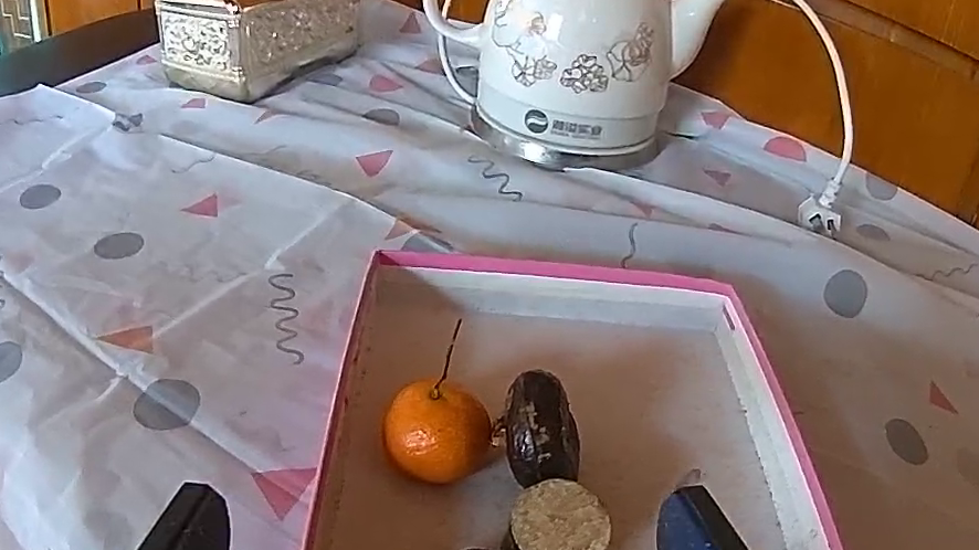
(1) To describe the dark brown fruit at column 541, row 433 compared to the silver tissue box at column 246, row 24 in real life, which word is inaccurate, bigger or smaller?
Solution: Bigger.
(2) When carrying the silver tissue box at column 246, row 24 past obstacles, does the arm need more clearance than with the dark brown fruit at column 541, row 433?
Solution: Yes.
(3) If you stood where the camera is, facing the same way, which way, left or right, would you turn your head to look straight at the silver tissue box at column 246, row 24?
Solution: Left.
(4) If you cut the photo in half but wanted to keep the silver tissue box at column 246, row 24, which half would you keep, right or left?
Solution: Left.
